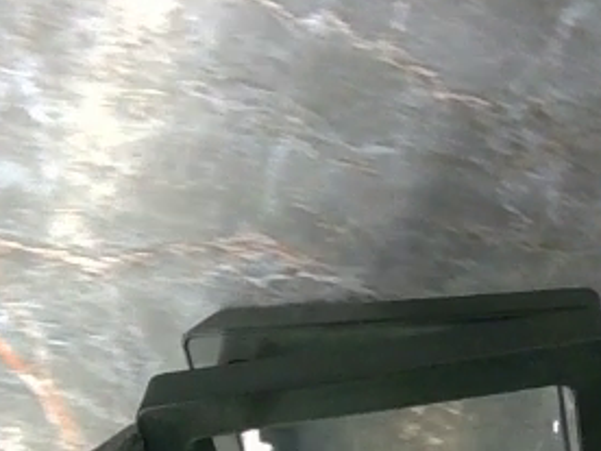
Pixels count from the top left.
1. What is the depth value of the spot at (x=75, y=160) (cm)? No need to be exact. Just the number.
17
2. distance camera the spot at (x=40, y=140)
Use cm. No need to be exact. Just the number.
17
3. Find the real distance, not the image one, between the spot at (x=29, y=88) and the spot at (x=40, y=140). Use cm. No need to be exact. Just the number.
1
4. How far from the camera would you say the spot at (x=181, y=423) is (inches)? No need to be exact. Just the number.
5
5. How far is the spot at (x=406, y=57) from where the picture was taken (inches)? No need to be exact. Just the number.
6
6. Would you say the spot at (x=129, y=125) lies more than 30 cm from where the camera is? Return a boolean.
false
